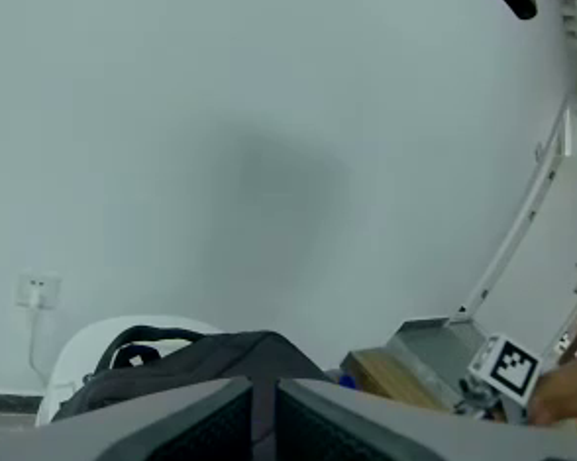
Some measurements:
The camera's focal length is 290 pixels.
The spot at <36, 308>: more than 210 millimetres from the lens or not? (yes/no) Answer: yes
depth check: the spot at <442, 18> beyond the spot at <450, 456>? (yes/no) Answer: yes
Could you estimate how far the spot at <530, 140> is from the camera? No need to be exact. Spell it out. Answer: one thousand five hundred fifty-one millimetres
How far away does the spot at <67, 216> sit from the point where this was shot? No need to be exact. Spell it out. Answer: four hundred fifty-nine millimetres
